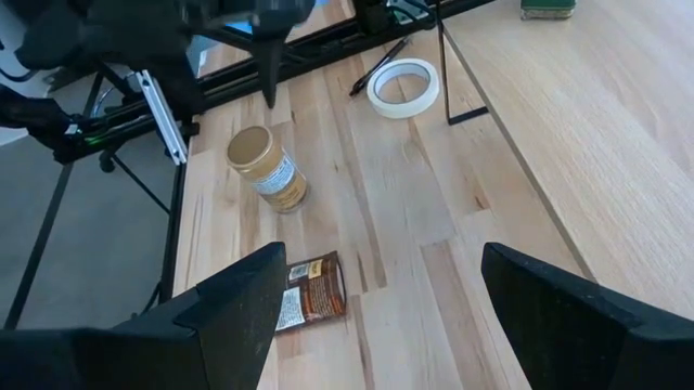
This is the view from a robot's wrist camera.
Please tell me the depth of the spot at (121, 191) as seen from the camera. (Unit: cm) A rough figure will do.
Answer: about 174 centimeters
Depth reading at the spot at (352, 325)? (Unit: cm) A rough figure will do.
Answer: about 37 centimeters
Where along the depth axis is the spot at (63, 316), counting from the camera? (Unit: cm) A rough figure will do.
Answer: about 143 centimeters
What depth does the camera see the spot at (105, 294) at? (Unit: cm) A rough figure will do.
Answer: about 143 centimeters
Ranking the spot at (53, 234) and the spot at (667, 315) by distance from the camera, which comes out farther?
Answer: the spot at (53, 234)
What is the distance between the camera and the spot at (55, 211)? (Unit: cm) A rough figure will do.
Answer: about 179 centimeters
